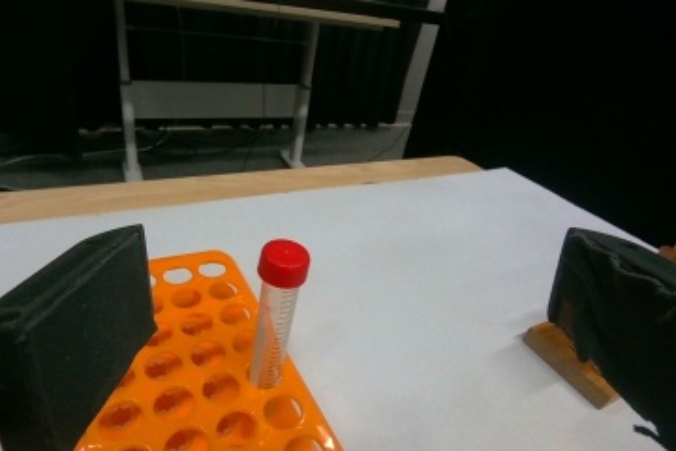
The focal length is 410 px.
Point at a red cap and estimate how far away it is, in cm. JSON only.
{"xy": [282, 269], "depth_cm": 16.4}
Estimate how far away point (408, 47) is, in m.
2.50
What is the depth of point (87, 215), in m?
0.38
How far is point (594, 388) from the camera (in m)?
0.28
